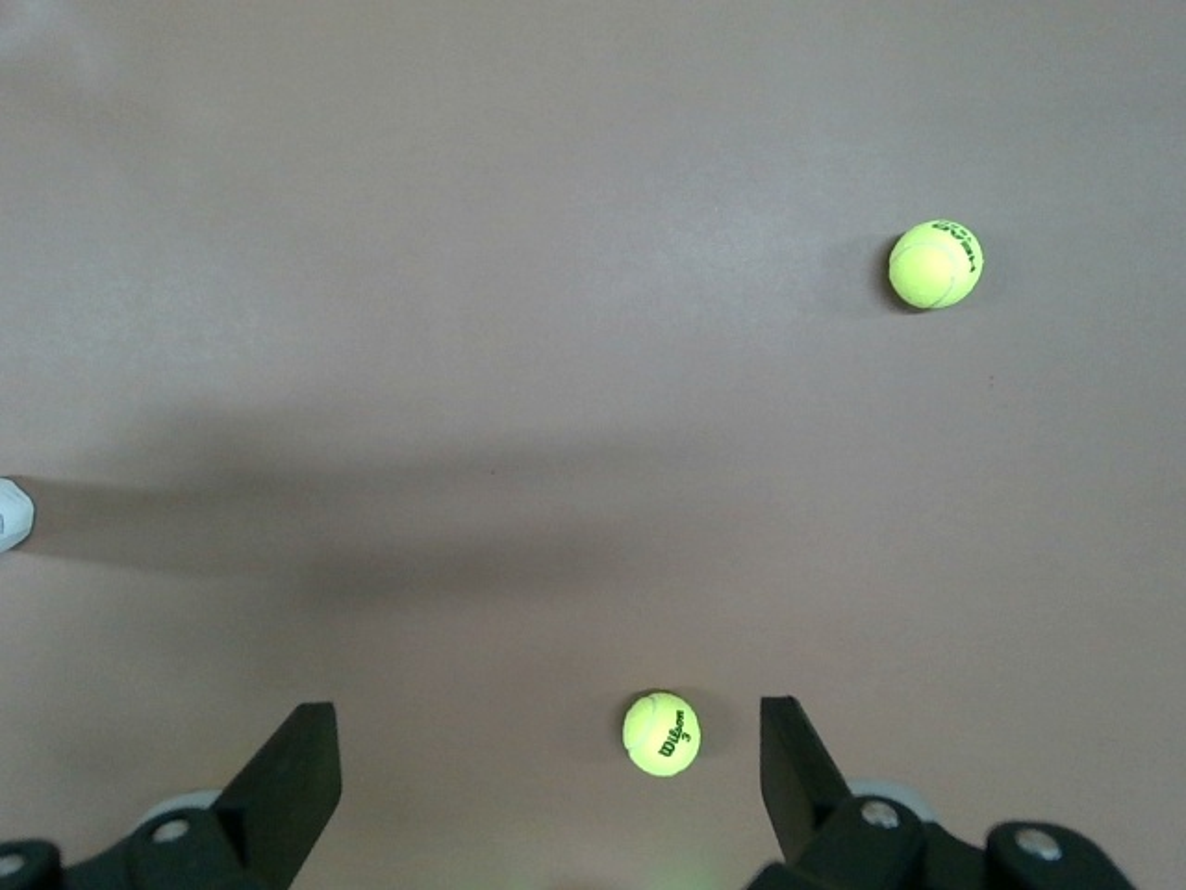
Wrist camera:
A gripper closing on the ball located at (660, 733) needs an opening of about 7.0 cm.
In this image, the depth of the ball located at (660, 733) is roughly 61.7 cm.
